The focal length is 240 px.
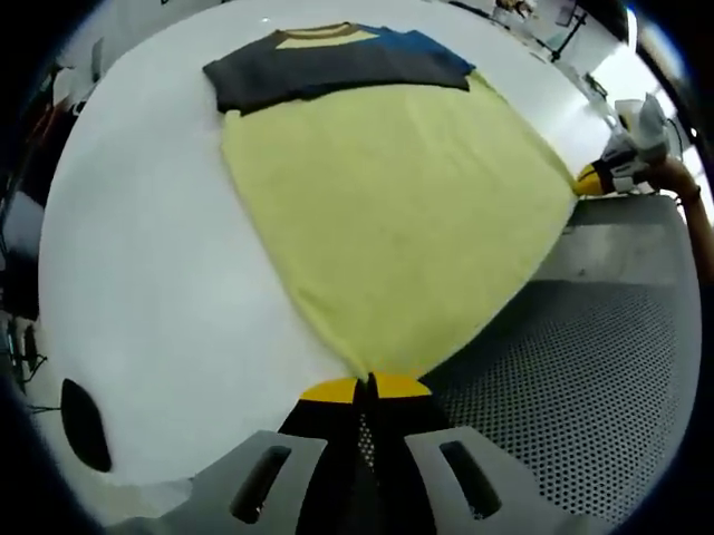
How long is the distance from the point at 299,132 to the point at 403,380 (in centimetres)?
17.6

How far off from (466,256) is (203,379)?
18.6 centimetres

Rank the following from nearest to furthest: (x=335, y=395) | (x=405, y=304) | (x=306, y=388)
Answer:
(x=335, y=395), (x=306, y=388), (x=405, y=304)

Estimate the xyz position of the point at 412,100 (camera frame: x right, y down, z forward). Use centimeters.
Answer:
(4.9, -16.1, 18.5)

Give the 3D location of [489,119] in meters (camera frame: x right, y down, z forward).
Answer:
(0.145, -0.168, 0.204)

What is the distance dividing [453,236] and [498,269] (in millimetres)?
44

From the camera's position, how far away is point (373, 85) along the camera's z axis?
0.600 ft

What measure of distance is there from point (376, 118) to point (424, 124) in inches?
1.74

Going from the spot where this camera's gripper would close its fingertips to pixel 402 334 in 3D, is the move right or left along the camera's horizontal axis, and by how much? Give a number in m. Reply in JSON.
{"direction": "right", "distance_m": 0.026}

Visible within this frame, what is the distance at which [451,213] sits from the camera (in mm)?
157

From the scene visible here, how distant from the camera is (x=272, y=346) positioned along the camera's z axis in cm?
11.7

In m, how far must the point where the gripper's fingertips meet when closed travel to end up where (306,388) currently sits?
0.033

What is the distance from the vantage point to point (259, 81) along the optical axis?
15.5cm

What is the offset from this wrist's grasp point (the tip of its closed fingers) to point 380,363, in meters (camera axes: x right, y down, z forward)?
(0.013, 0.004, 0.002)

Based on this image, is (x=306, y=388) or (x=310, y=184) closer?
(x=306, y=388)

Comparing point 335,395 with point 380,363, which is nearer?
point 335,395

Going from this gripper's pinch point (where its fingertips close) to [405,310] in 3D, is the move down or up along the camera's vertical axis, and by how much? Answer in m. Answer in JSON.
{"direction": "up", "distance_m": 0.025}

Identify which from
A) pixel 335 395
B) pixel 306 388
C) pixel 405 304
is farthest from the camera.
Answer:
pixel 405 304

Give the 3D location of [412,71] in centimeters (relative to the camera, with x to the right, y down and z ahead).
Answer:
(5.8, -22.4, 19.9)

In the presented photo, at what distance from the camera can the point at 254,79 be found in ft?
0.508

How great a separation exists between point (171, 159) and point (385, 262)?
19.1 cm

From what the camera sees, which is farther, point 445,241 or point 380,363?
point 445,241

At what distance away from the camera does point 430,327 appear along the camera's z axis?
136mm

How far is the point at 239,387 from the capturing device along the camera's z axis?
107 mm

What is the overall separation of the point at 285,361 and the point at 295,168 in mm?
121

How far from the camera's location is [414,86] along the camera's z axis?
194 mm

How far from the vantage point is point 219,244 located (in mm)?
125
